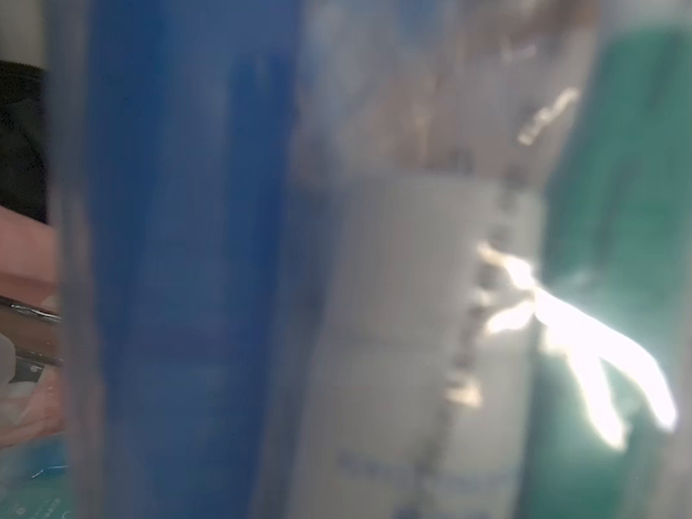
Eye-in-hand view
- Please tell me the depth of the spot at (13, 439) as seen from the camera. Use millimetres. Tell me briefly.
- From the lens, the spot at (13, 439) is about 191 millimetres away.
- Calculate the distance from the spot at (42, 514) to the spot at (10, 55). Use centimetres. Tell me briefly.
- Between the spot at (42, 514) and the spot at (10, 55), the distance is 27.4 centimetres.
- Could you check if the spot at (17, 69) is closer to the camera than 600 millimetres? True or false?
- True.
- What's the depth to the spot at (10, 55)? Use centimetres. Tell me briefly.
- In this image, the depth of the spot at (10, 55) is roughly 30.7 centimetres.
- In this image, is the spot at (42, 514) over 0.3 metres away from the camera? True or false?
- False.
